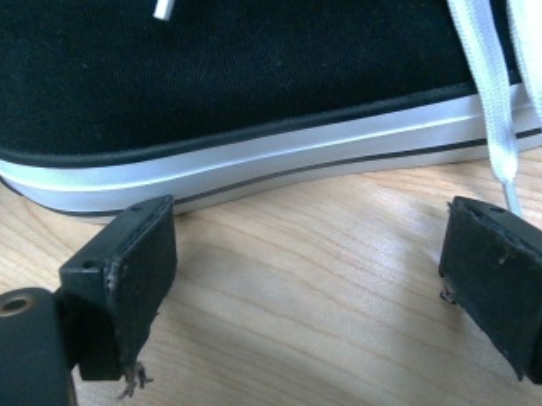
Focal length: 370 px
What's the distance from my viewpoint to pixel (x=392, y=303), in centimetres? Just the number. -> 10.1
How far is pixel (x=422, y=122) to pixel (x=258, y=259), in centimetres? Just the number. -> 5.9
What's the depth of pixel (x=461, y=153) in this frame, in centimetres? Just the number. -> 11.3
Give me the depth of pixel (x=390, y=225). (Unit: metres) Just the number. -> 0.112
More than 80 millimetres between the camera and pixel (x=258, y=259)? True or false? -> True.
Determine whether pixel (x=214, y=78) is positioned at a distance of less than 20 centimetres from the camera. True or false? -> True.
